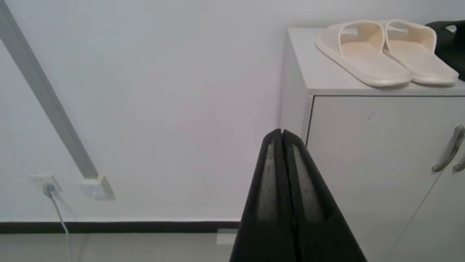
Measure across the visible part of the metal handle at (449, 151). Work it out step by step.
Real span: about 7.4 cm
Endpoints: (437, 172), (464, 127)
Span in the image = sqrt((464 - 437)^2 + (172 - 127)^2) = 52 px
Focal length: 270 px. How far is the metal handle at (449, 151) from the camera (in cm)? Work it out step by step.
Distance = focal length * real span / span in the image = 270 * 7.4 / 52 = 38.4 cm
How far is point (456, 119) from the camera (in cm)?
33.0
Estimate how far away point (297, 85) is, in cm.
35.5
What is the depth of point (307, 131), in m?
0.325
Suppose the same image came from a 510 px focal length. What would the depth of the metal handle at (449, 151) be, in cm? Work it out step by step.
Distance = focal length * real span / span in the image = 510 * 7.4 / 52 = 72.6 cm
